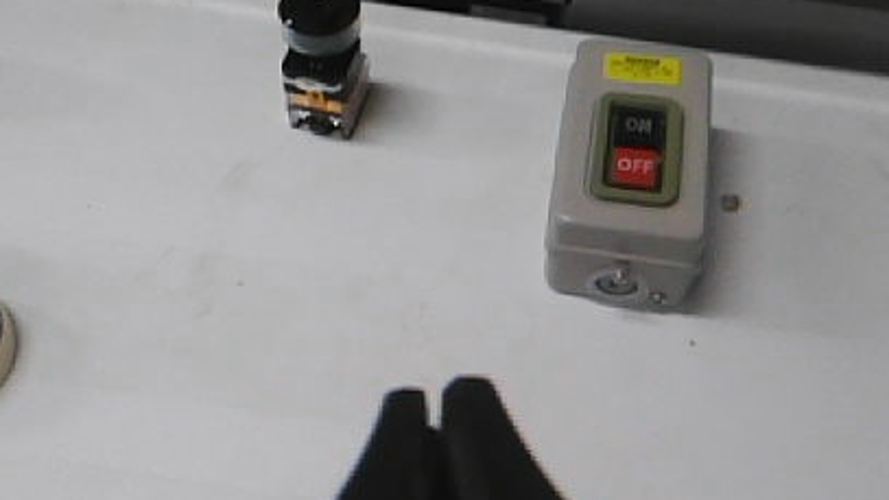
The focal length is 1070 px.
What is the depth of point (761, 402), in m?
0.41
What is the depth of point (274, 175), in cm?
47.3
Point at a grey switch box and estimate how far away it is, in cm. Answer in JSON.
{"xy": [627, 204], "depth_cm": 40.2}
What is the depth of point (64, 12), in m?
0.54
